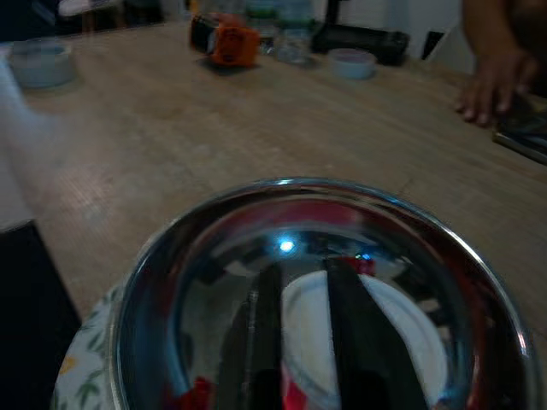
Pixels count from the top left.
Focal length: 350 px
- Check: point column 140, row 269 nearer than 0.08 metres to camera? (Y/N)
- N
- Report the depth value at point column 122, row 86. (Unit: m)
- 0.556 metres
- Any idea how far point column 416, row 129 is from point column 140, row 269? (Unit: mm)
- 418 millimetres
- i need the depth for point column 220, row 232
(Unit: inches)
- 9.2 inches
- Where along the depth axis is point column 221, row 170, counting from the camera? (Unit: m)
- 0.390 metres
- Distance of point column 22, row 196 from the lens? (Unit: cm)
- 35.1 centimetres
